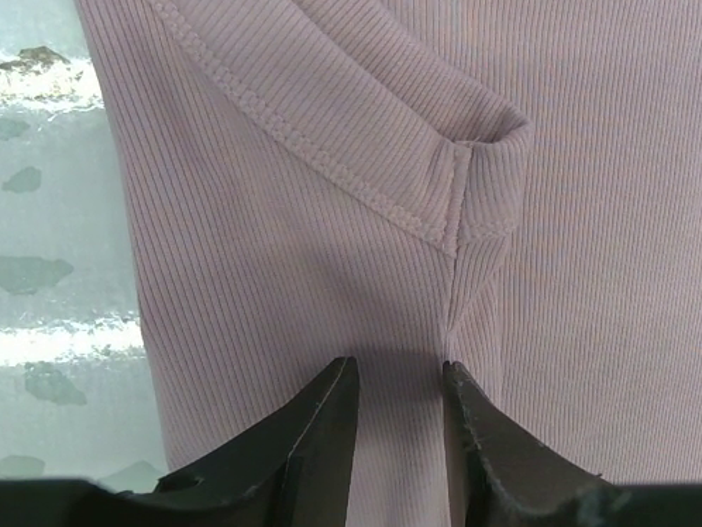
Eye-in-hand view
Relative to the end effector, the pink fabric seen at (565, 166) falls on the right.
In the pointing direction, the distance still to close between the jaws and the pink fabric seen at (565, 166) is 4.9 cm.
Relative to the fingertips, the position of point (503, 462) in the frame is lower.
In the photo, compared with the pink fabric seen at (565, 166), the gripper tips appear lower.
